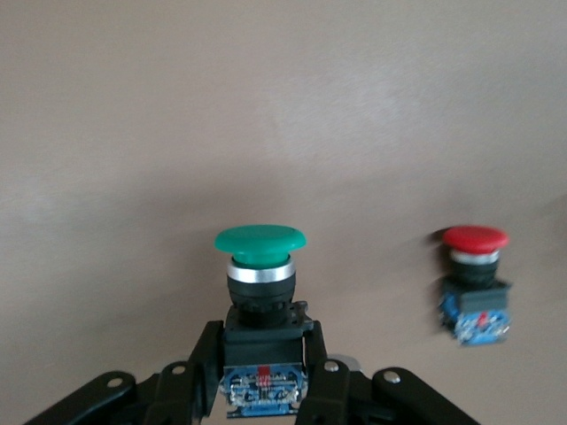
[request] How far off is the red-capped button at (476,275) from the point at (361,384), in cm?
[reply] About 15.3 centimeters
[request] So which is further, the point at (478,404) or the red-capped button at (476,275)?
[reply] The point at (478,404)
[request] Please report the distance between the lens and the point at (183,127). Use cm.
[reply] About 22.5 centimeters
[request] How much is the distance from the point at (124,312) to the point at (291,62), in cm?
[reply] About 20.8 centimeters
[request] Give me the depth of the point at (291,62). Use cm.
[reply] About 22.2 centimeters
